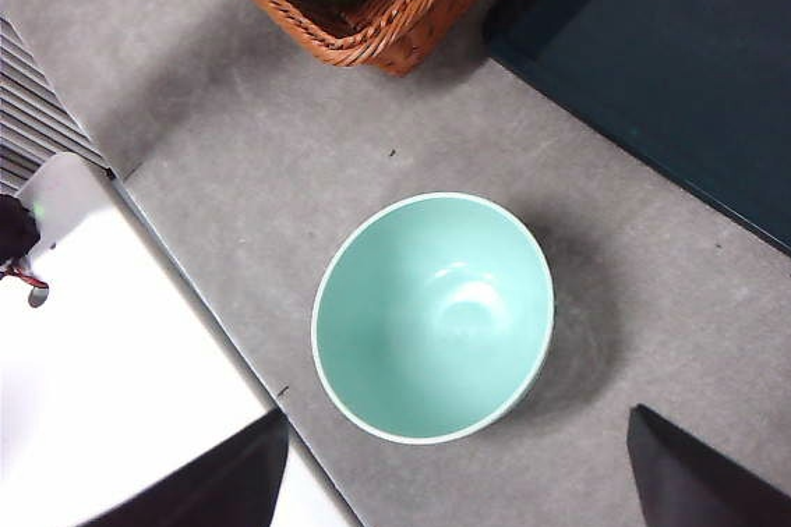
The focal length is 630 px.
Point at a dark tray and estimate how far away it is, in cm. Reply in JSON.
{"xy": [733, 63], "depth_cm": 33.9}
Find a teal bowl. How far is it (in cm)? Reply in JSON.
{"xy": [435, 306], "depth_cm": 35.3}
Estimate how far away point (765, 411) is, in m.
0.284
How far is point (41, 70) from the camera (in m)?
0.553
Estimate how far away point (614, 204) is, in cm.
34.0
